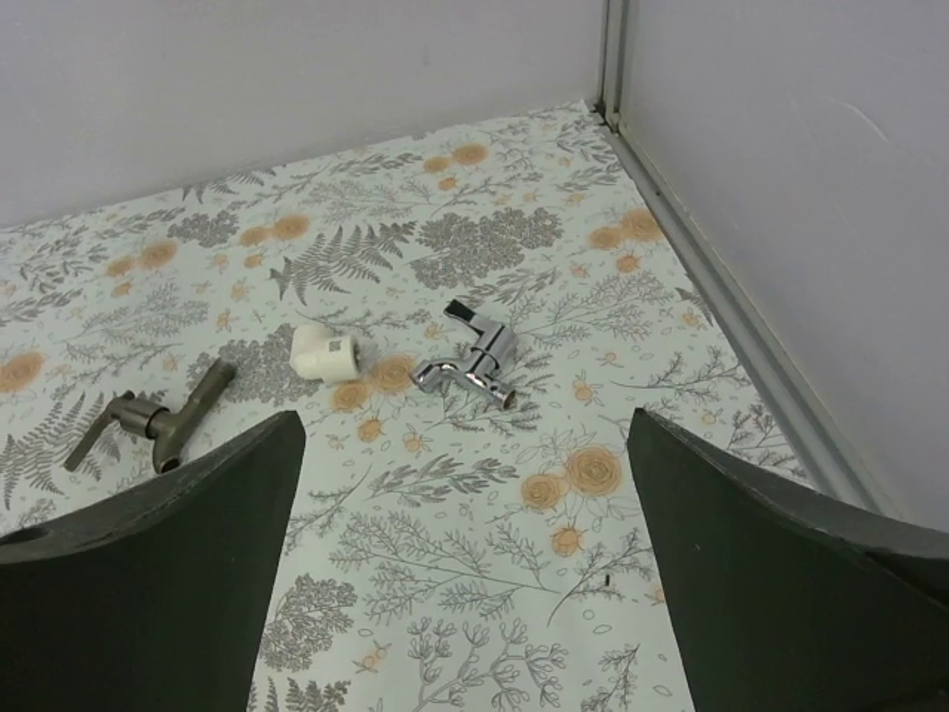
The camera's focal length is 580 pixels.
What's the straight-line gap from fingertip to the faucet near (472, 371)? Roughly is fine.
Approx. 12 inches

Is the white elbow fitting near (323, 356) at a distance of less than 7 inches from the tips of the gripper fingers? (yes/no)
No

